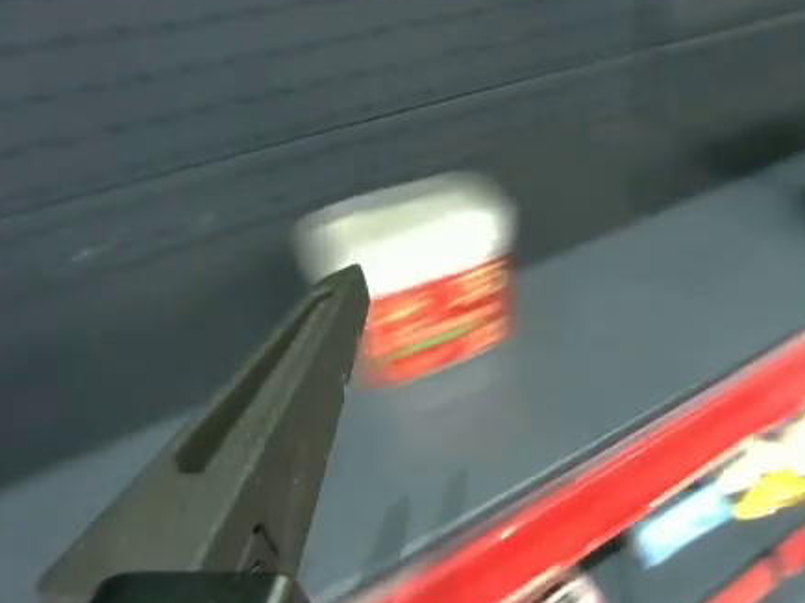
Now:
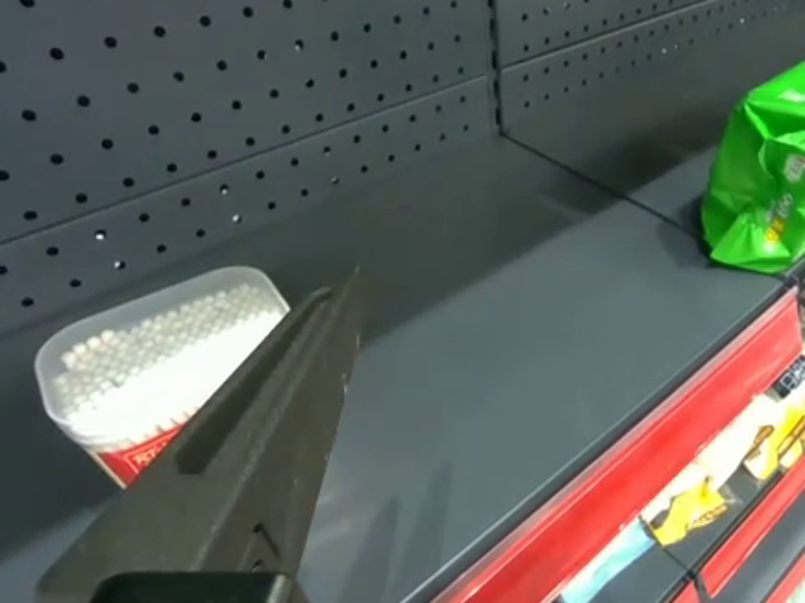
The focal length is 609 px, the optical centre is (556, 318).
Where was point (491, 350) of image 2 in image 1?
[630, 285]
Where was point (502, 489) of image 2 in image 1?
[638, 393]
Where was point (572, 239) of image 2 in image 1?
[707, 202]
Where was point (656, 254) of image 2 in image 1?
[785, 222]
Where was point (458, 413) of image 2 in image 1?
[600, 330]
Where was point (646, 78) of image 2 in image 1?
[784, 68]
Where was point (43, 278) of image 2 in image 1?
[265, 186]
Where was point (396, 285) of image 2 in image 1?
[548, 224]
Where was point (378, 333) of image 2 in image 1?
[532, 261]
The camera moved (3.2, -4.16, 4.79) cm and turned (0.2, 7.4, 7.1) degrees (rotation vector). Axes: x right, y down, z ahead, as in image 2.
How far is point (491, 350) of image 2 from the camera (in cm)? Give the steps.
Same point in image 1: (630, 285)
Lens distortion: small
Without the rotation = (630, 285) rotated by (-0.2, -7.4, -7.1) degrees = (547, 283)
Disparity in y = 283 - 350 = -67 px
Pixels from centre = 283 - 318 = -35 px
Depth = (focal length × move down - pixels from centre × move ahead) / disparity = (609 × (-4.16) - (-35) × 4.79) / (-67) = (-2533.44 - (-167.65)) / (-67) = -2365.79 / (-67) = 35.3 cm
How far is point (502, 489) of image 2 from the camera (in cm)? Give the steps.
Same point in image 1: (638, 393)
Lens distortion: small
Without the rotation = (638, 393) rotated by (-0.2, -7.4, -7.1) degrees = (568, 389)
Disparity in y = 389 - 489 = -100 px
Pixels from centre = 389 - 318 = 71 px
Depth = (focal length × move down - pixels from centre × move ahead) / disparity = (609 × (-4.16) - 71 × 4.79) / (-100) = (-2533.44 - 340.09) / (-100) = -2873.53 / (-100) = 28.7 cm
